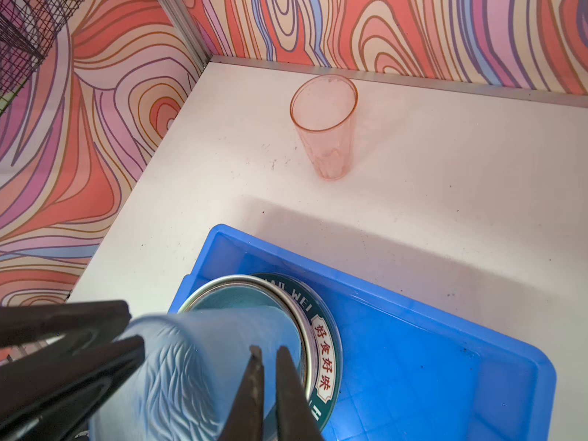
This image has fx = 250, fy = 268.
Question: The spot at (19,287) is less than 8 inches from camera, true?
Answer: No

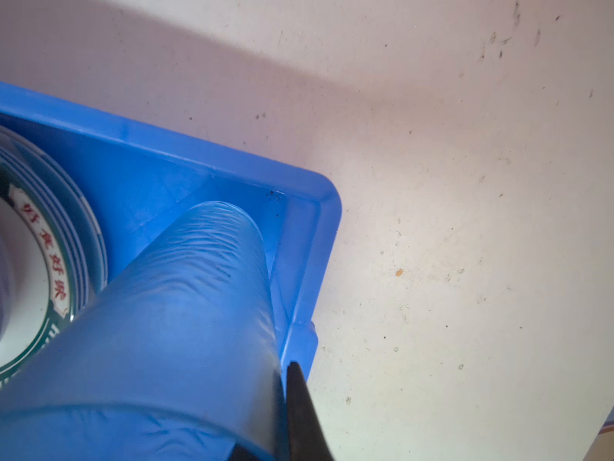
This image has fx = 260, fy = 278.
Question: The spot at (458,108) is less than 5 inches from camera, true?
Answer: No

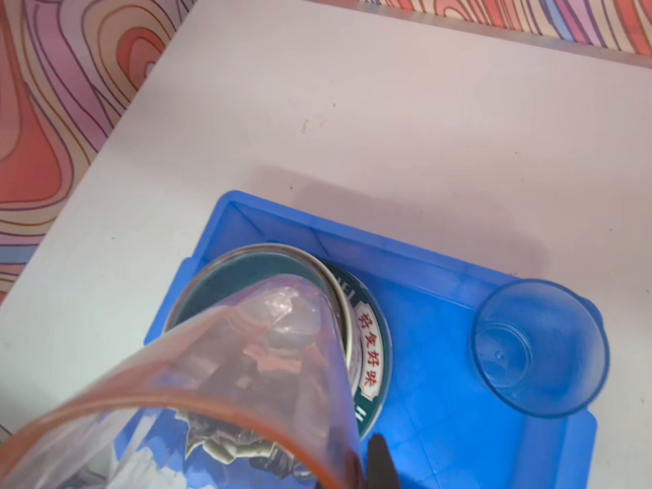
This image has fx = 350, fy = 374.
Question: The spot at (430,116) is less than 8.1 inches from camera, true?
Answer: No

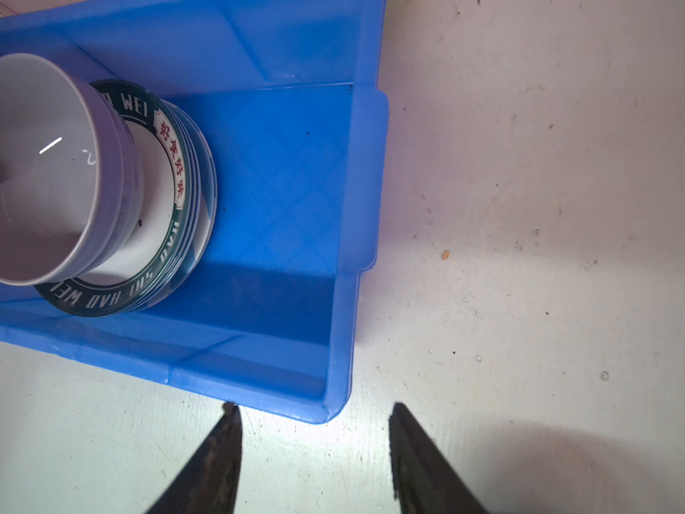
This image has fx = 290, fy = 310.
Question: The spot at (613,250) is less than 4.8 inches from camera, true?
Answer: No

